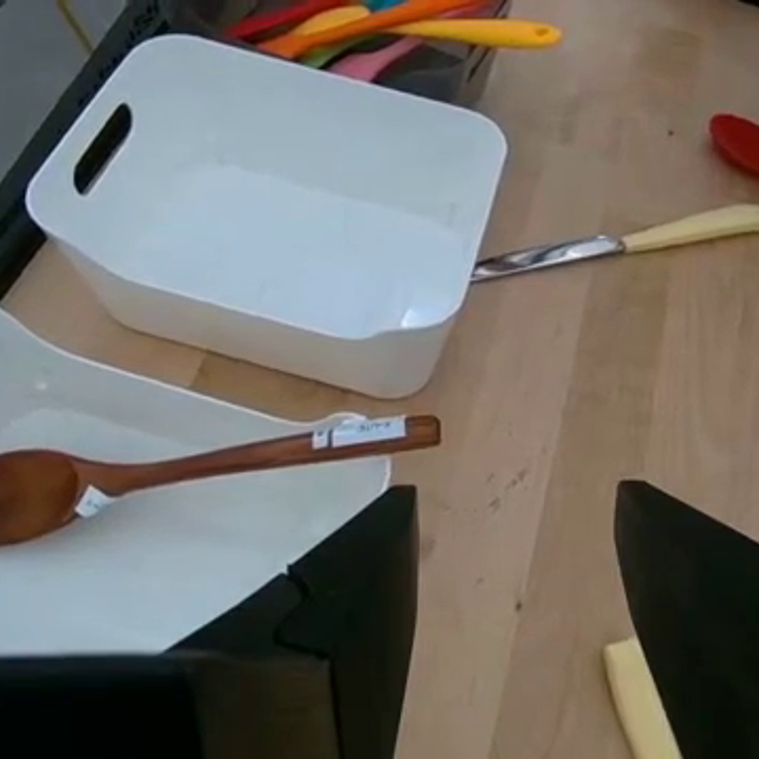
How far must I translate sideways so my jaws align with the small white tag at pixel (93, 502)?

left: 15.5 cm

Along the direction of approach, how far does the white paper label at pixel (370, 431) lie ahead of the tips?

about 12.9 cm

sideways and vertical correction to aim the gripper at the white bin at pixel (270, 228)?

left: 11.3 cm, up: 0.7 cm

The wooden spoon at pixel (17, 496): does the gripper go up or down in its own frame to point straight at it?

down

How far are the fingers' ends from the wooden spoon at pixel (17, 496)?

about 26.1 cm

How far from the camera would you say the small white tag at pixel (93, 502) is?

about 27.6 cm

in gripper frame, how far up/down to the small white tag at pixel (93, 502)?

down: 8.3 cm

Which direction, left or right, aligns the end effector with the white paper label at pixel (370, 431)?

left

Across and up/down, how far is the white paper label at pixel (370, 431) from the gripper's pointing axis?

left: 3.9 cm, down: 4.4 cm

